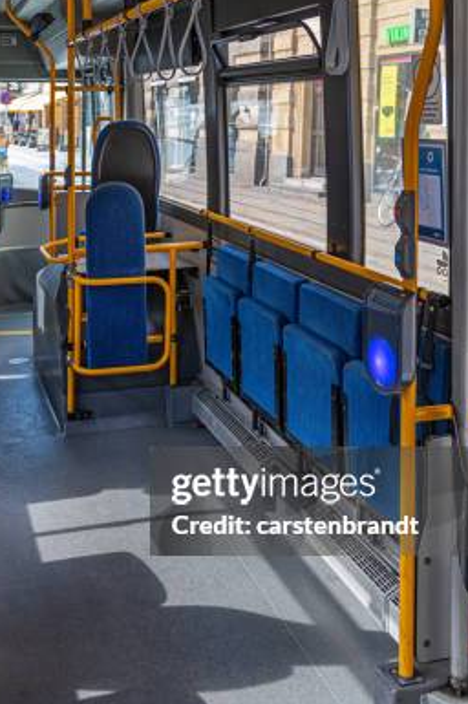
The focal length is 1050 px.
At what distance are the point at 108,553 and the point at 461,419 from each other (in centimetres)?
233

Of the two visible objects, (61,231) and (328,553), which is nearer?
(328,553)

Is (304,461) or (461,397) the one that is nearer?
(461,397)

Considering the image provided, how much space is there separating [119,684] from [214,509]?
168 cm

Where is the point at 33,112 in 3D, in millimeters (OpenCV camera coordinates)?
(-2563, -3066, 13349)

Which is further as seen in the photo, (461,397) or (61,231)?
(61,231)

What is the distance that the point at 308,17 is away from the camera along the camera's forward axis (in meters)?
4.66

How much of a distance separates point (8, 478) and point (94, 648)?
1.87 meters

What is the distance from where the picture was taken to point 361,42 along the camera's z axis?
4176mm

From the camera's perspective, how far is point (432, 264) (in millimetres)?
3682

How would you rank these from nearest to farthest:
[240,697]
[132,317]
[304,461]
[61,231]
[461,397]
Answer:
[461,397] < [240,697] < [304,461] < [132,317] < [61,231]

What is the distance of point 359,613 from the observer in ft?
13.2

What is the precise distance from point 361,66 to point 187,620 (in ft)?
7.48

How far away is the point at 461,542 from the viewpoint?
8.64 feet

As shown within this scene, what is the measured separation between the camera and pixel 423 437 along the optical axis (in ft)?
11.4

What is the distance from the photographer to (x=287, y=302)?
4803 mm

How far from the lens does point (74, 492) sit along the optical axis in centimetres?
526

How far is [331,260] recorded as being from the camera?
4.29m

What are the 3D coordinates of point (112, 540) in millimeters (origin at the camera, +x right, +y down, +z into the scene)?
(-540, 835, 4698)

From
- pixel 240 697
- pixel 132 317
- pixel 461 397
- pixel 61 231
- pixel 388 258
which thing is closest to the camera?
pixel 461 397

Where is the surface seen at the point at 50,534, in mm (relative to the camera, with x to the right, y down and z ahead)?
(-826, 820, 4753)

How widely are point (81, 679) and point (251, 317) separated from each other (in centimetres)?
214

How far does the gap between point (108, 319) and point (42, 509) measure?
4.26 ft
